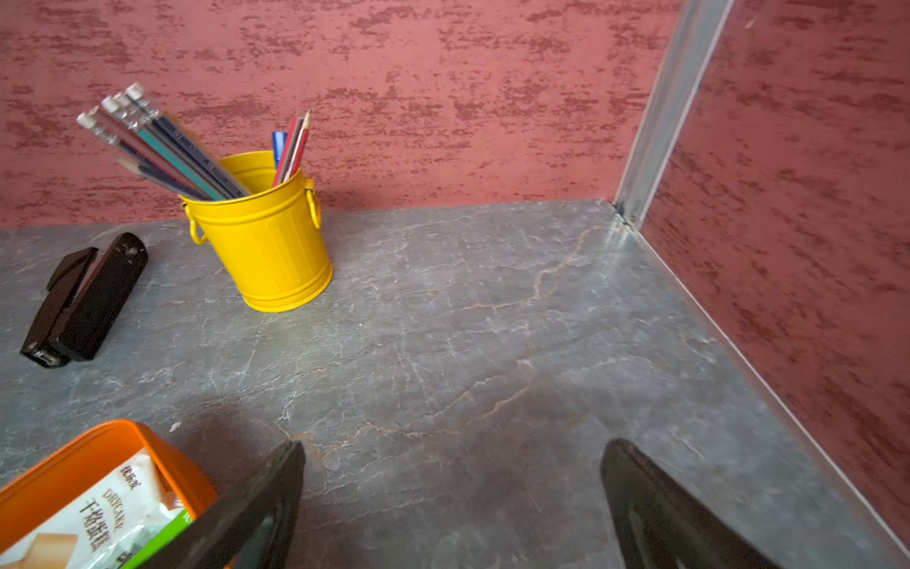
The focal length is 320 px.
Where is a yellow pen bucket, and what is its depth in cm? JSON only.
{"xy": [263, 235], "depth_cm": 27.0}
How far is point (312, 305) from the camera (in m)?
0.326
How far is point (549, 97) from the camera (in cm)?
39.2
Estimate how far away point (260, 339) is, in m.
0.296
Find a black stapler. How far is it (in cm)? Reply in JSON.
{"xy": [83, 303], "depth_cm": 29.2}
